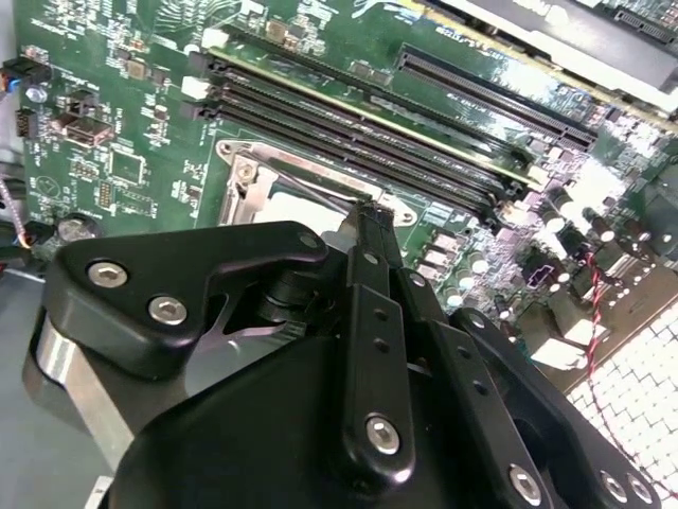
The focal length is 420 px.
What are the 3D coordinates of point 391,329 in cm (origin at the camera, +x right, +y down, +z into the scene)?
(1.2, 1.7, 9.1)

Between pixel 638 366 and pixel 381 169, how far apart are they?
5.87 inches

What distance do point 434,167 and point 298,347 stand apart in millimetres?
131

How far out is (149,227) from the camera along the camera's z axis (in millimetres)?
227

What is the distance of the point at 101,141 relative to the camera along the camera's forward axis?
19.2cm

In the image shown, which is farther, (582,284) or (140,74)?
(582,284)

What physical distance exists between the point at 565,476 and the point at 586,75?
3.69 inches

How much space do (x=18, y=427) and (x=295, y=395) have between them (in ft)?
0.607

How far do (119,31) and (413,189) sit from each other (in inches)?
5.62

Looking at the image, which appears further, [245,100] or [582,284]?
[582,284]

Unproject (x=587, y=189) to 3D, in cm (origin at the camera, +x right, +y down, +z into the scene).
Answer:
(11.8, -2.9, 19.6)

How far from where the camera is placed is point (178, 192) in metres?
0.213

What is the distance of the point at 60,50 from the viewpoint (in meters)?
0.178

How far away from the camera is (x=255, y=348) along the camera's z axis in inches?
10.54

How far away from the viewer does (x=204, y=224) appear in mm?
223

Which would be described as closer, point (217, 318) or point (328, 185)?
point (217, 318)

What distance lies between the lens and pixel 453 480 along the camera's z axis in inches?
2.77

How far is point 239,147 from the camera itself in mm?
195

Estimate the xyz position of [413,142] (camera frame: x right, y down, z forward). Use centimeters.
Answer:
(3.3, -4.8, 18.4)

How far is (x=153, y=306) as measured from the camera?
0.072 m

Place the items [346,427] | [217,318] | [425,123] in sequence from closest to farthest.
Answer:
[346,427] → [217,318] → [425,123]

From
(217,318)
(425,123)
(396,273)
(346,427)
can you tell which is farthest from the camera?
(425,123)

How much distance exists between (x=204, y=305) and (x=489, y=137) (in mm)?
151
